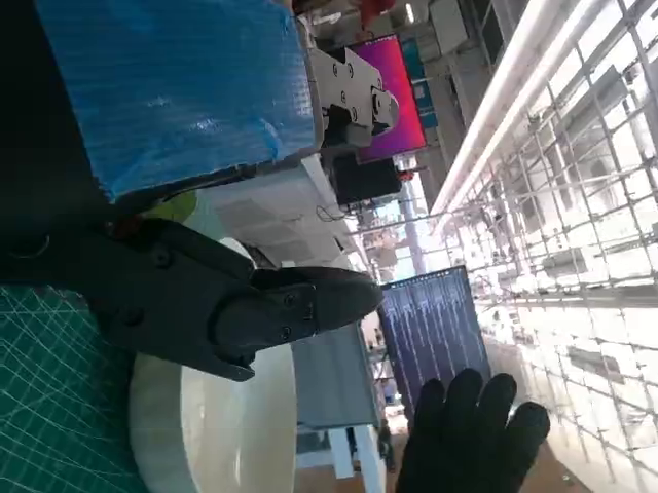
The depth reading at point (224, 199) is 195 centimeters.
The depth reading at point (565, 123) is 365 centimeters.
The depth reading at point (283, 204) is 212 centimeters.
